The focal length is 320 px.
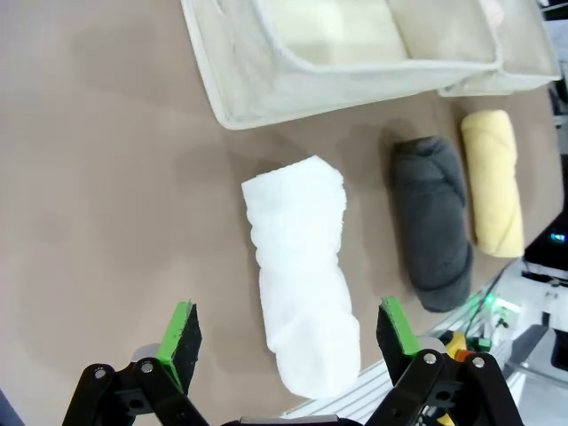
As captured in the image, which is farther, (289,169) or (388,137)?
(388,137)

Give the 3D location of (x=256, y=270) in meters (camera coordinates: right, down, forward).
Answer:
(-0.025, 0.049, 0.302)

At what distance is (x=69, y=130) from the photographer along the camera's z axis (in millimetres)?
224

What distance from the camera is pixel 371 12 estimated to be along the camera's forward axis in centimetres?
33.8

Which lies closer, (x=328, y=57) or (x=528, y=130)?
(x=328, y=57)

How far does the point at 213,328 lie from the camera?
287 millimetres

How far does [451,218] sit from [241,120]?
237 mm

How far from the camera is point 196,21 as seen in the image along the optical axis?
9.87 inches

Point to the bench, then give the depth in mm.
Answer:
(115, 223), 246 mm

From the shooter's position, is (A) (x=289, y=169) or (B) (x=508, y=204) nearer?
(A) (x=289, y=169)

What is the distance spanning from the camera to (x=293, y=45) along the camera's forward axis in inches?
11.76

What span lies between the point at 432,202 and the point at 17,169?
39.9 cm

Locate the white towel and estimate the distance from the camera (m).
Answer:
(297, 266), 0.249 m

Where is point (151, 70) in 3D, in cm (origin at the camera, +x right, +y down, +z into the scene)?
(-11.7, -13.2, 24.9)

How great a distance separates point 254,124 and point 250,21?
128 mm

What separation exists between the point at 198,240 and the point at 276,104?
0.442ft

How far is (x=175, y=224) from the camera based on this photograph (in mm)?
268

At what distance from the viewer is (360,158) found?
1.127 ft

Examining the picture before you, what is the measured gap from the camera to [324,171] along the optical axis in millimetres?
247
